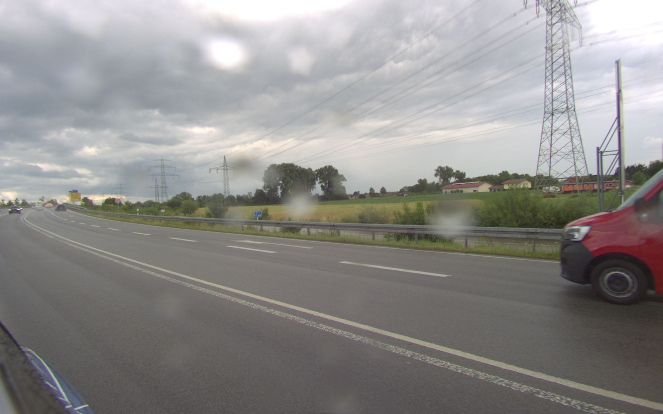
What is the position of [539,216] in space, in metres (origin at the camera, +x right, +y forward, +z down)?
(15.95, 25.84, 0.75)

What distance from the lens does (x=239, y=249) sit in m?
12.5

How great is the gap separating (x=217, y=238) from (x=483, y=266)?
12717mm

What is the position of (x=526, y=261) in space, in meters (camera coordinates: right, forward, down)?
(5.26, 9.06, 1.43)

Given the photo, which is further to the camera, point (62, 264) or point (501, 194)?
point (501, 194)

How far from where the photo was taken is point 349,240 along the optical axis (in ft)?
47.3

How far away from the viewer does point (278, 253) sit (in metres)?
11.3

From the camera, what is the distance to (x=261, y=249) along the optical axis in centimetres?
1270

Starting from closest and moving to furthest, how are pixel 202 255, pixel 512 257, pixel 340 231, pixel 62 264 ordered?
pixel 62 264 < pixel 512 257 < pixel 202 255 < pixel 340 231

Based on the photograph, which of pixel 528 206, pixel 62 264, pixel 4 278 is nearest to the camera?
pixel 4 278

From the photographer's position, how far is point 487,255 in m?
10.5

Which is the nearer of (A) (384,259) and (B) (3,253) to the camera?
(A) (384,259)

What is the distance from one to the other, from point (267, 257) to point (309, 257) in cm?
131

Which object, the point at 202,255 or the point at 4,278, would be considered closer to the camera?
the point at 4,278

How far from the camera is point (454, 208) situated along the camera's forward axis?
3853cm

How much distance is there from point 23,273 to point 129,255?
3.06 m

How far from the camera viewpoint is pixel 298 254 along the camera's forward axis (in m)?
11.1

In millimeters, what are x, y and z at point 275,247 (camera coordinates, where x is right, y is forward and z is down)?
(-1909, 13017, 1531)

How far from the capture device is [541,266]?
8305 millimetres

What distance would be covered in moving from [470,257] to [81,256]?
11992mm

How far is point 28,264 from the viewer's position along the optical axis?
9.42 meters

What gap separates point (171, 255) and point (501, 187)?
26.2 m

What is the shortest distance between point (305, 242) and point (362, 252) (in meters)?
3.97
